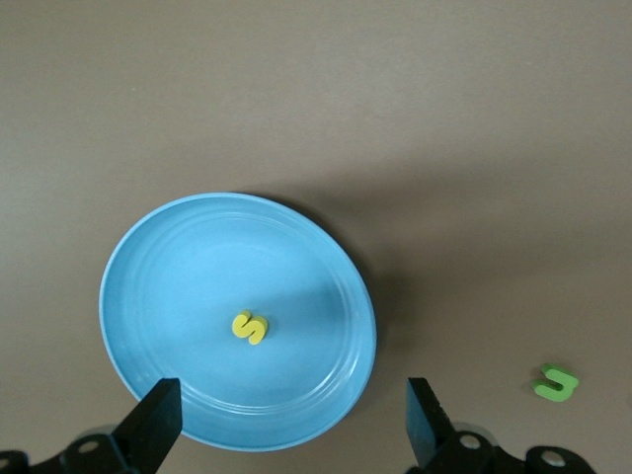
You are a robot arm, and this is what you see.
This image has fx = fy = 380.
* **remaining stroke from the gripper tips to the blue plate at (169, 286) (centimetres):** 12.2
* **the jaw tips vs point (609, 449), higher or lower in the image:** higher
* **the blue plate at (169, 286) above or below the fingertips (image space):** above
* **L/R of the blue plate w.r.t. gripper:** left
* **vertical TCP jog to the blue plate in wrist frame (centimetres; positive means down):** -1.8
